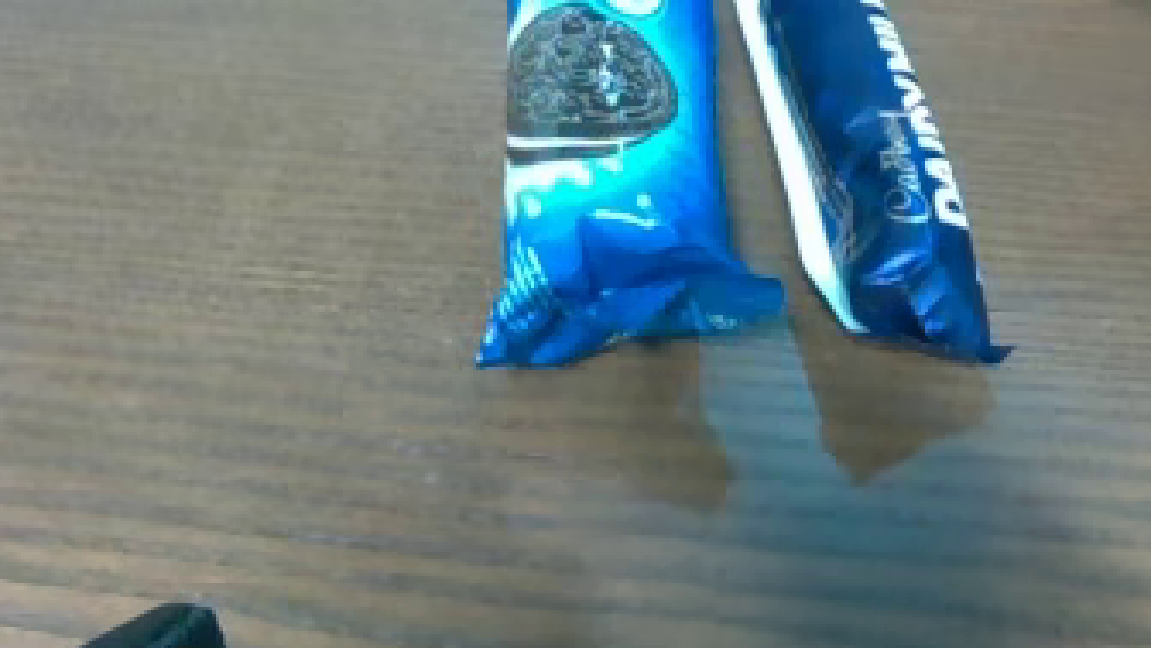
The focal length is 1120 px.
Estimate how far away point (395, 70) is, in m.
0.270
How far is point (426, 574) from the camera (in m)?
0.202
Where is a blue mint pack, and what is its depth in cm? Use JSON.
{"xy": [868, 173], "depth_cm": 23.1}
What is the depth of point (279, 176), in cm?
24.9
